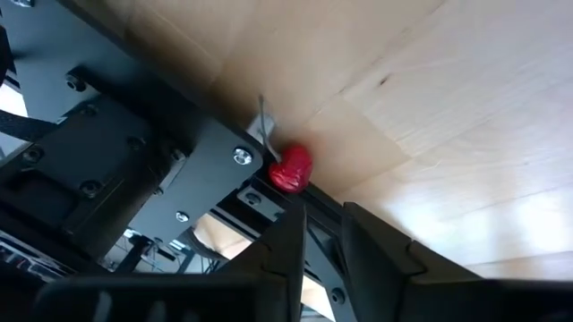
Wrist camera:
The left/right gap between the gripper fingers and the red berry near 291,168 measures 1 cm left.
